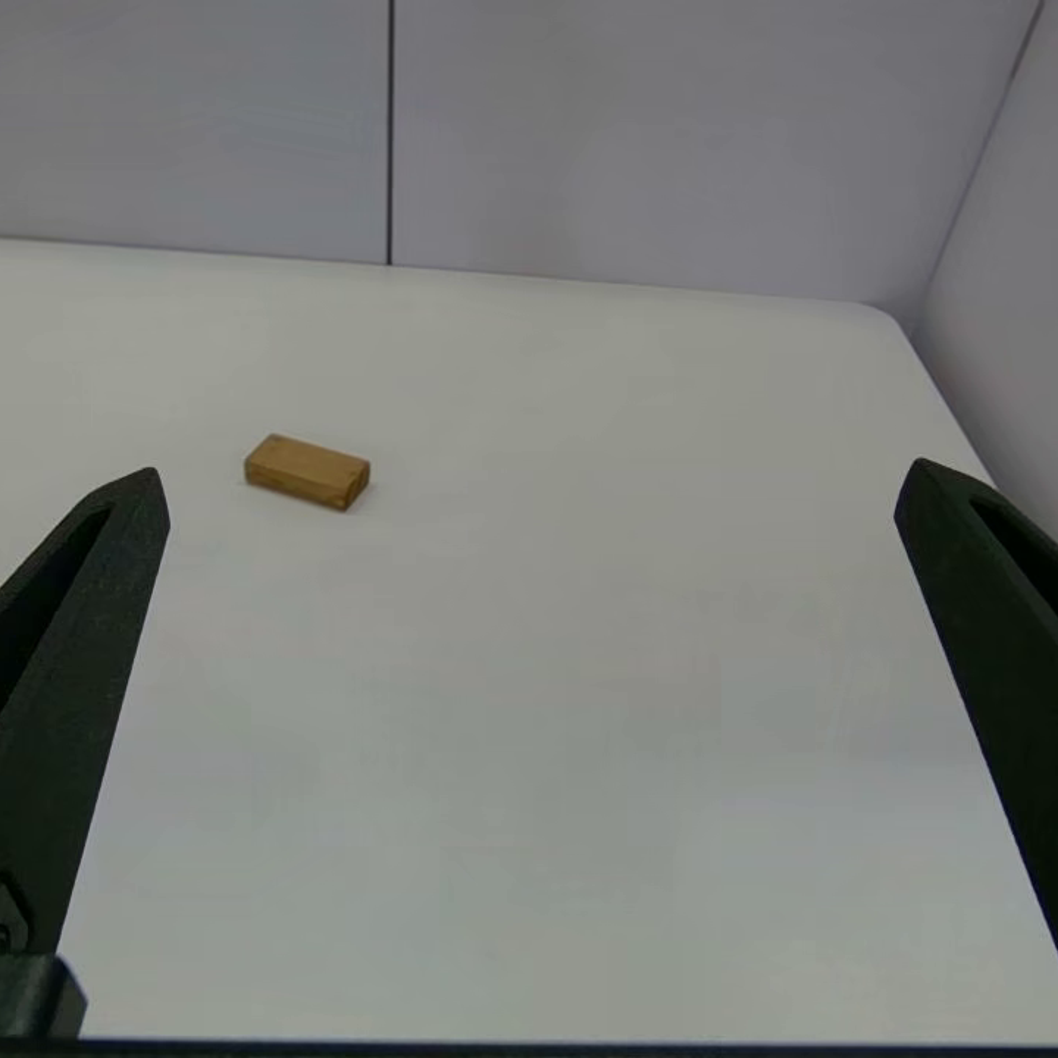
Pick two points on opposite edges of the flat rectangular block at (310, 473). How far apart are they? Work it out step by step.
Physical span ≈ 6.3 cm
Endpoints: (248, 454), (363, 489)
Apparent span = √((363 − 248)² + (489 − 454)²) = 120 px
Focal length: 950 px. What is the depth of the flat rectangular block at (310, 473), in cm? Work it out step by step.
Depth = focal length × physical span ÷ apparent span = 950 × 6.3 ÷ 120 = 49.9 cm
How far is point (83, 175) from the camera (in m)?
0.660
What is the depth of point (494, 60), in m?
0.589
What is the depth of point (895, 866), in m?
0.332
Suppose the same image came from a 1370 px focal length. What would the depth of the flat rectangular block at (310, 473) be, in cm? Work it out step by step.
Depth = focal length × physical span ÷ apparent span = 1370 × 6.3 ÷ 120 = 71.9 cm
